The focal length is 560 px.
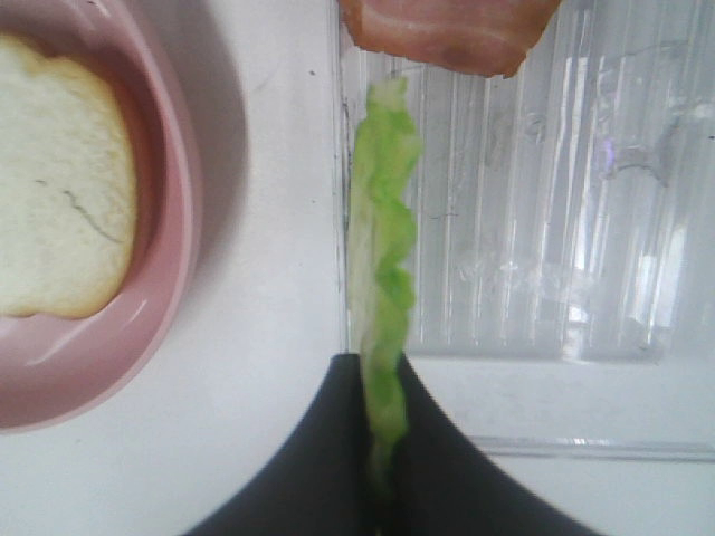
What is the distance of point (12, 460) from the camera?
25.7 cm

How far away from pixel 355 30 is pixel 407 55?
1.09 inches

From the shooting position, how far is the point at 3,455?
0.840 feet

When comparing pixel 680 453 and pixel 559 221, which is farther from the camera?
pixel 680 453

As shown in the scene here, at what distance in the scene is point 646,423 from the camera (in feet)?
0.751

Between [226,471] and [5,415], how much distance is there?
0.299 ft

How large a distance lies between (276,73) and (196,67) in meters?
0.028

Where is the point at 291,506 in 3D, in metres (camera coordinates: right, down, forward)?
(-0.008, 0.031, 0.067)

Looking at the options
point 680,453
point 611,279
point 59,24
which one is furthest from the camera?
point 680,453

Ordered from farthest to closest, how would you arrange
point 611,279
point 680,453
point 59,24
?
point 680,453
point 611,279
point 59,24

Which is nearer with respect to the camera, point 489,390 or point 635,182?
point 635,182

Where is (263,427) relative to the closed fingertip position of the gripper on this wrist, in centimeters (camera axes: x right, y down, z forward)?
(-4.1, 4.6, 12.1)

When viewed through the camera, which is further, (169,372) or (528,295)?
(169,372)

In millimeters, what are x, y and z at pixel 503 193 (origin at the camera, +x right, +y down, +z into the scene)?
(53, -19, 202)

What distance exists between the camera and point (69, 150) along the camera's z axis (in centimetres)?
18.0

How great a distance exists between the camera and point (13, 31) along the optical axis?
18.0cm

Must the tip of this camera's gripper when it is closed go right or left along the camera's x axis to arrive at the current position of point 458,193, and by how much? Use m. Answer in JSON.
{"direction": "right", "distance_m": 0.036}

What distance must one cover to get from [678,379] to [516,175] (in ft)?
0.348

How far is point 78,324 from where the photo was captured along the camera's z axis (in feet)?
0.731

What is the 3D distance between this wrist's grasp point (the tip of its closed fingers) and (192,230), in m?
0.090

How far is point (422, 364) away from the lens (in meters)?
0.228

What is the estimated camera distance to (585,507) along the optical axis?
24.4cm

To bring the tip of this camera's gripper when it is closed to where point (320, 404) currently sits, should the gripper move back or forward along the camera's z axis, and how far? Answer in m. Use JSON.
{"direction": "back", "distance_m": 0.026}

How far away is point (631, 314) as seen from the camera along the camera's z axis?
0.215m

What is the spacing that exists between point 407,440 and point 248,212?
14.3cm

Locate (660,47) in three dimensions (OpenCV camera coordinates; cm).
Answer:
(9.8, -6.5, 18.3)

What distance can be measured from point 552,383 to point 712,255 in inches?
2.97
